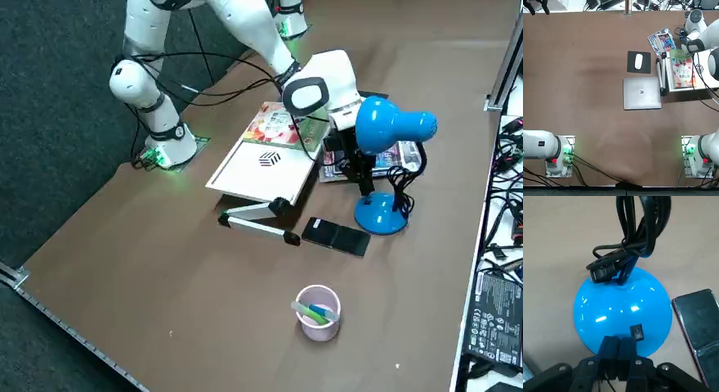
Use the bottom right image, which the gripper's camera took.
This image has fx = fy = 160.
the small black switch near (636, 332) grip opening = 15 mm
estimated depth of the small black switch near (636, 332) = 187 mm
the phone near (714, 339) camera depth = 233 mm
